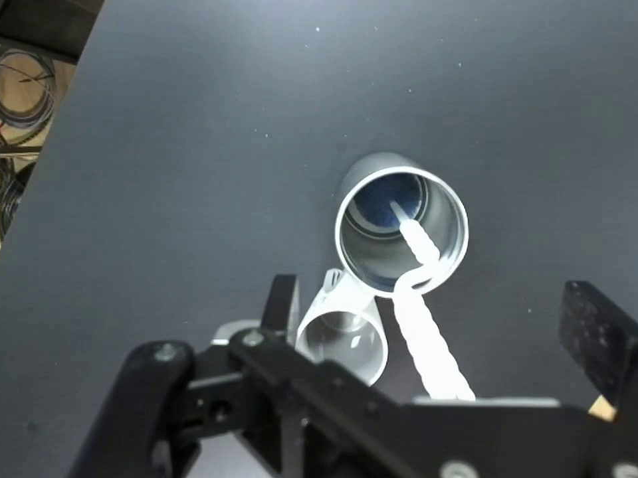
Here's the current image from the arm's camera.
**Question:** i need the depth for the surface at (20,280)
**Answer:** The camera is 594 mm from the surface at (20,280).

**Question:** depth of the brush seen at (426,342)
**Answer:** It's 254 mm away.

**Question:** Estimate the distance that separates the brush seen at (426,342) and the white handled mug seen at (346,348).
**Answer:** Straight line: 267 mm.

